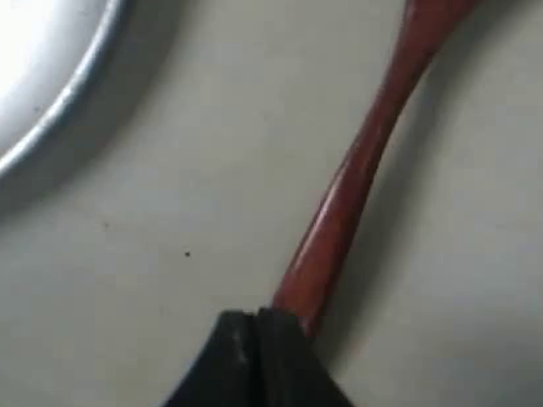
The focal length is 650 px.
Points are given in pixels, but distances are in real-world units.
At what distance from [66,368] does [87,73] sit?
0.087 m

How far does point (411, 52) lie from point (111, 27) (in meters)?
0.081

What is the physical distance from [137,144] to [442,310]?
0.098 metres

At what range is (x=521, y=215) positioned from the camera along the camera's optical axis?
0.563 ft

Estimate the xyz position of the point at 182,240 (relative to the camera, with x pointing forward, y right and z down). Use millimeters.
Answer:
(188, -26, 11)

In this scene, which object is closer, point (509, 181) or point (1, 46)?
point (509, 181)

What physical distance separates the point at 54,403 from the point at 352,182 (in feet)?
0.364

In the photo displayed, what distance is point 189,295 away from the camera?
0.188 m

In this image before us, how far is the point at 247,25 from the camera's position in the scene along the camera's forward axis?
0.604ft

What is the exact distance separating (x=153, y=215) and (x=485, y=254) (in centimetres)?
9.3

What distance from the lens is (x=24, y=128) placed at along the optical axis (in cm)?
18.9

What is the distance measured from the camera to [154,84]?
0.620 feet

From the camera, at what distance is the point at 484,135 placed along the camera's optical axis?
0.173 metres

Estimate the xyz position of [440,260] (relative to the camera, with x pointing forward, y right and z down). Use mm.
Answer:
(176, 45, 15)

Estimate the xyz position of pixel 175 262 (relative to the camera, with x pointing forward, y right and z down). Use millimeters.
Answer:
(189, -28, 17)

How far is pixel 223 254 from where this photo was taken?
0.186 m

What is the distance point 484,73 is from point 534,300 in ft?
0.200

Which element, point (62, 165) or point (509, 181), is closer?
point (509, 181)

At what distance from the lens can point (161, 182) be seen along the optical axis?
0.620 feet

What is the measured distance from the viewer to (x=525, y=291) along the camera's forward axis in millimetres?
172
